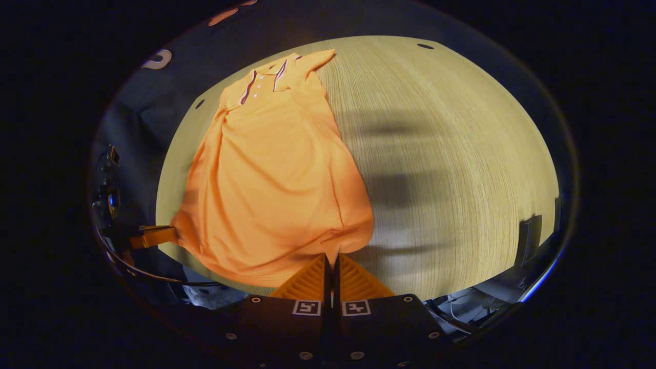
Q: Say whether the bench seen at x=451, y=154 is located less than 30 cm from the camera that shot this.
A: yes
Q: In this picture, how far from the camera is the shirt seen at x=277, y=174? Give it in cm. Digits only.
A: 18.3
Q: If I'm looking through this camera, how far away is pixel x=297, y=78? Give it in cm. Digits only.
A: 23.6
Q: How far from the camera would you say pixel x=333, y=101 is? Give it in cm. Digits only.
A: 20.6
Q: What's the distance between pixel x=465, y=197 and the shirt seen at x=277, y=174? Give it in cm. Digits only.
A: 21.4
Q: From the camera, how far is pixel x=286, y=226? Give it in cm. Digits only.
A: 16.1
